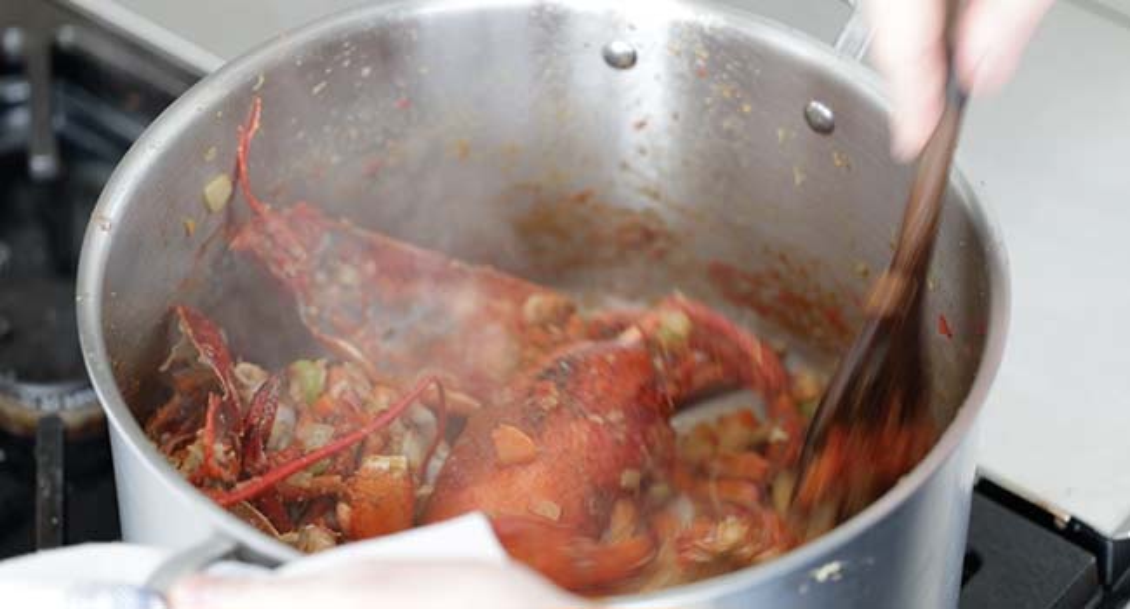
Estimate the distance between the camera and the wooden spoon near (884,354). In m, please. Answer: 0.855
